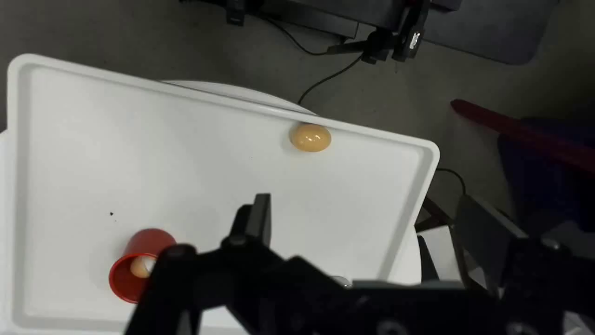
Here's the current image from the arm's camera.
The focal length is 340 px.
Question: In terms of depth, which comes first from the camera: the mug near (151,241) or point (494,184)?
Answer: The mug near (151,241).

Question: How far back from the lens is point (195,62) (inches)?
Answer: Roughly 50.5 in.

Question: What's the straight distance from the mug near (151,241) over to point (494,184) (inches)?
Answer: Roughly 63.8 in.

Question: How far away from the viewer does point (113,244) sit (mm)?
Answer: Roughly 589 mm.

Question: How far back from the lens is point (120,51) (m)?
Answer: Roughly 1.236 m.

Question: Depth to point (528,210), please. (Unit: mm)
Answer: Roughly 1712 mm.

